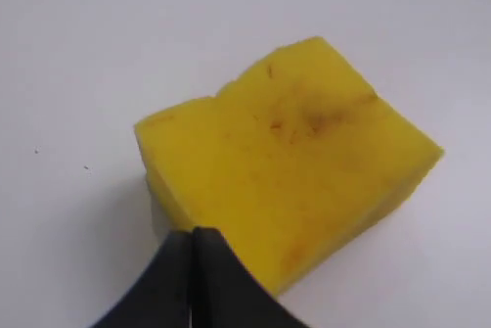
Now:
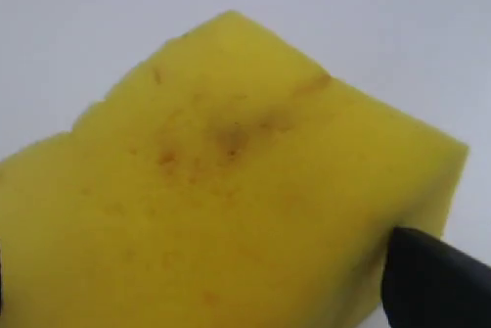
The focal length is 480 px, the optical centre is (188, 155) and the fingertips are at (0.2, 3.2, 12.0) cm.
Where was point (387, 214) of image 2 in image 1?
[397, 180]
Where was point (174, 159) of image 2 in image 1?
[280, 126]
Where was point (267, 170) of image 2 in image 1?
[336, 144]
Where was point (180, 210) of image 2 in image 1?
[284, 157]
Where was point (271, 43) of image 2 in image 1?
[343, 66]
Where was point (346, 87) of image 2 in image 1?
[385, 104]
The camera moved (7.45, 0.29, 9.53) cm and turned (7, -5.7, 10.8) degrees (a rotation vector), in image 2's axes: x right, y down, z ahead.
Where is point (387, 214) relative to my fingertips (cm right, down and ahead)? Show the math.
In image 1: (397, 180)
Lens distortion: small
Corrected for the turn = (397, 180) rotated by (-7, 5.7, -10.8) degrees = (465, 195)
Shift in x = 465 - 387 = 78 px
Pixels from centre = 465 - 188 = 277 px
Depth = (focal length * move right - pixels from centre * move ahead) / shift = (480 * 7.45 - 277 * 9.53) / 78 = (3576 - 2639.81) / 78 = 936.19 / 78 = 12.0 cm
Right of the camera = (x - centre x) * depth / focal length = (387 - 188) * 12.0 / 480 = 5.0 cm
Down from the camera = (y - centre y) * depth / focal length = (214 - 155) * 12.0 / 480 = 1.5 cm
Offset = (right, down, depth) - fingertips = (5.0, 1.5, 12.0) - (0.2, 3.2, 12.0) = (4.8, -1.7, 0.0) cm
Would the fingertips close on that exact spot? maybe
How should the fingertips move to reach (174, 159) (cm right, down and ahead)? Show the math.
In image 1: (280, 126)
Lens distortion: small
Corrected for the turn = (280, 126) rotated by (-7, 5.7, -10.8) degrees = (328, 163)
Shift in x = 328 - 174 = 154 px
Pixels from centre = 328 - 188 = 140 px
Depth = (focal length * move right - pixels from centre * move ahead) / shift = (480 * 7.45 - 140 * 9.53) / 154 = (3576 - 1334.2) / 154 = 2241.8 / 154 = 14.6 cm
Right of the camera = (x - centre x) * depth / focal length = (174 - 188) * 14.6 / 480 = -0.4 cm
Down from the camera = (y - centre y) * depth / focal length = (159 - 155) * 14.6 / 480 = 0.1 cm
Offset = (right, down, depth) - fingertips = (-0.4, 0.1, 14.6) - (0.2, 3.2, 12.0) = (-0.6, -3.1, 2.6) cm
Would the fingertips close on that exact spot? no
